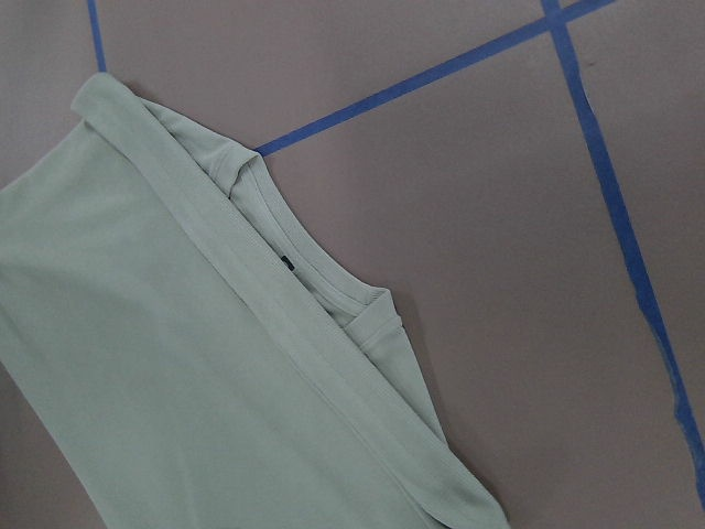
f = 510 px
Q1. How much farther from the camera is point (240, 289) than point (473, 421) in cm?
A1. 8.0

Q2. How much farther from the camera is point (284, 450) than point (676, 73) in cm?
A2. 8.8

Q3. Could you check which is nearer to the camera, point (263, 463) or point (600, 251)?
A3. point (600, 251)

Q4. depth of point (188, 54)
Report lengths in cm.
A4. 46.1

